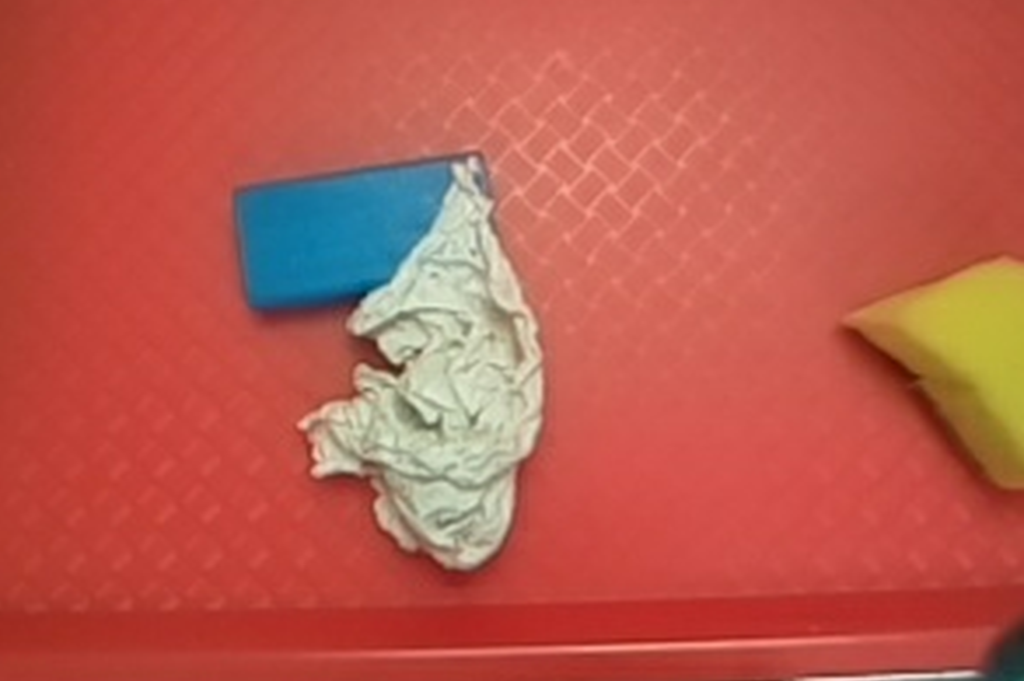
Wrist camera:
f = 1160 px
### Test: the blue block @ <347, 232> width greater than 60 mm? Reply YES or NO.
NO.

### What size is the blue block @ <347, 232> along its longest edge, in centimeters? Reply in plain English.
The longest side of the blue block @ <347, 232> is approximately 4.6 cm.

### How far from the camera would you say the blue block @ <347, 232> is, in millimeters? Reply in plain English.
Along the camera's viewing axis, the blue block @ <347, 232> is 272 mm out.

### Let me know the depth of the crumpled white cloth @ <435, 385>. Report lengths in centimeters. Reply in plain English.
The z-distance from the camera to the crumpled white cloth @ <435, 385> is 25.9 cm.

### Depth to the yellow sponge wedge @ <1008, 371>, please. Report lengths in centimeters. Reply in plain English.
The estimated depth of the yellow sponge wedge @ <1008, 371> from the camera is 26.8 cm.

